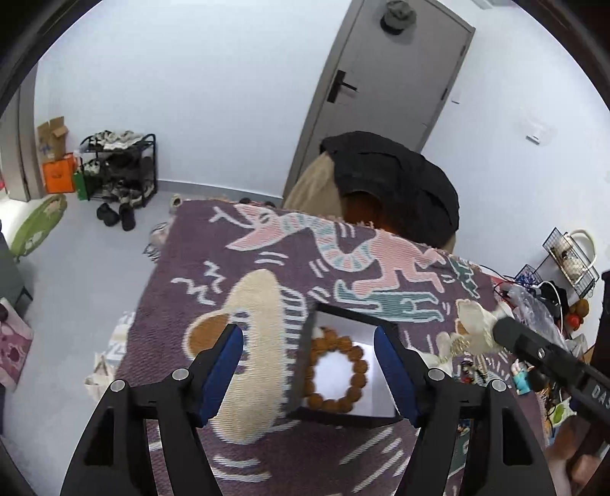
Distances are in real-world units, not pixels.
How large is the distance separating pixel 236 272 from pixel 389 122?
1.578 metres

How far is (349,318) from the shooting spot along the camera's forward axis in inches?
10.02

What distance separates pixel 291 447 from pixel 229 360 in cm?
15.9

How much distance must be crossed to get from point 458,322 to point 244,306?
1.261 feet

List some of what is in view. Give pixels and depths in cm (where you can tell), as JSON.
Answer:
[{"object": "cloth", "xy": [472, 316]}, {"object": "patterned blanket", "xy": [214, 243], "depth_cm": 33.0}, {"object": "open jewelry box", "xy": [305, 366], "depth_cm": 19.7}]

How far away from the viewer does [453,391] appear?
0.063 metres

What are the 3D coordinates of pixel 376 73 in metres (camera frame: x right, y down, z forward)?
(0.438, -1.217, 1.070)

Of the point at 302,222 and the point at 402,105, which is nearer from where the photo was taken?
the point at 302,222

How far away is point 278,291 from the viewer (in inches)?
12.23

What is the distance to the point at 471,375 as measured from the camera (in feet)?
0.969

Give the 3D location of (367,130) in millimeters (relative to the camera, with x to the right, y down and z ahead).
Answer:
(413, -924, 1380)

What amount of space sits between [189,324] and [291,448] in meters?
0.173

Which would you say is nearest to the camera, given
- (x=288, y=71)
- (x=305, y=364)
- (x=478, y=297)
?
(x=305, y=364)

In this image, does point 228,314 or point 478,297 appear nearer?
point 228,314

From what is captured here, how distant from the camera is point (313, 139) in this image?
1412 mm

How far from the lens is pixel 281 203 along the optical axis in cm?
174.7

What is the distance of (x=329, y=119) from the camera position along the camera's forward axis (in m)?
1.316

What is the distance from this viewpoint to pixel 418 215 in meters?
0.611
